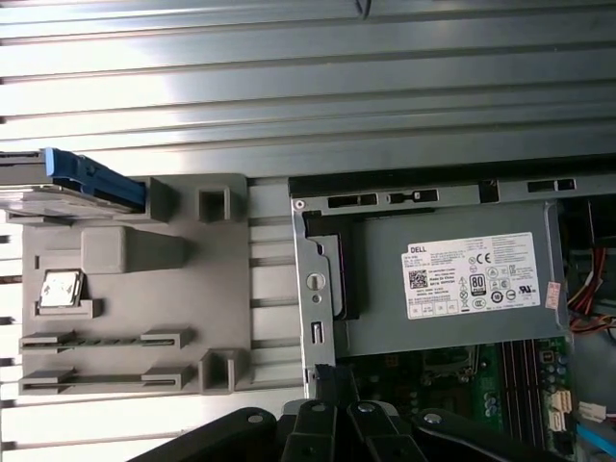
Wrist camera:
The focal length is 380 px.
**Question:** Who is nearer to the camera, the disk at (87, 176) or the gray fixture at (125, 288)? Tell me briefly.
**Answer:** Looks like the disk.

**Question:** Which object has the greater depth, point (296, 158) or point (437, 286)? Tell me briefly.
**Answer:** Point (296, 158) sits farther back.

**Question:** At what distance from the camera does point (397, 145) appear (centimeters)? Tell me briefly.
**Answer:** About 38 cm.

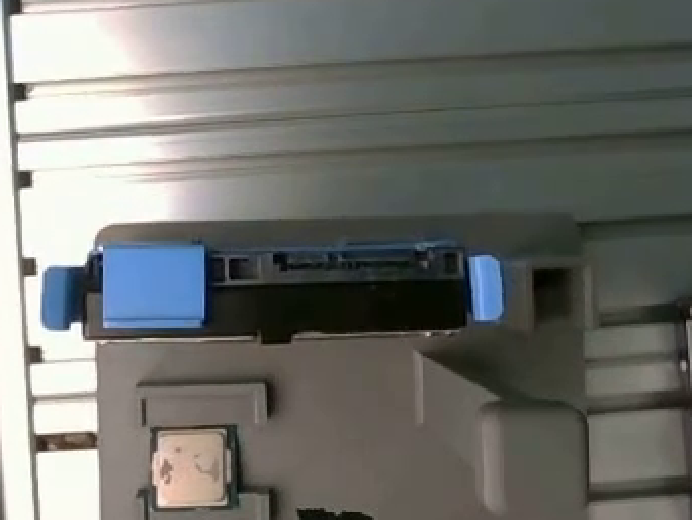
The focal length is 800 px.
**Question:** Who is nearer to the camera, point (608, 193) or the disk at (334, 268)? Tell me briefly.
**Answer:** Looks like the disk at (334, 268).

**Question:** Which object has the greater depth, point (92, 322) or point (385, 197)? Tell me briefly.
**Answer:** Point (385, 197) sits farther back.

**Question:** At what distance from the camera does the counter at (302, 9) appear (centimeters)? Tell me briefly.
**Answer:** About 36 cm.

